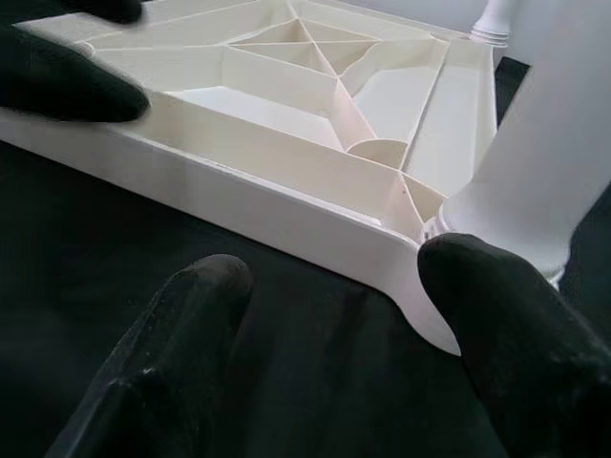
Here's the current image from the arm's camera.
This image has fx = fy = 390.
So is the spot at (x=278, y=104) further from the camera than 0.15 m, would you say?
Yes.
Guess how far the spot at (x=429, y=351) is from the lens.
Its depth is about 0.155 m.
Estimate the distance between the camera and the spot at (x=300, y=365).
I'd say 0.141 m.
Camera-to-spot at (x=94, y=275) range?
It's roughly 0.155 m from the lens.
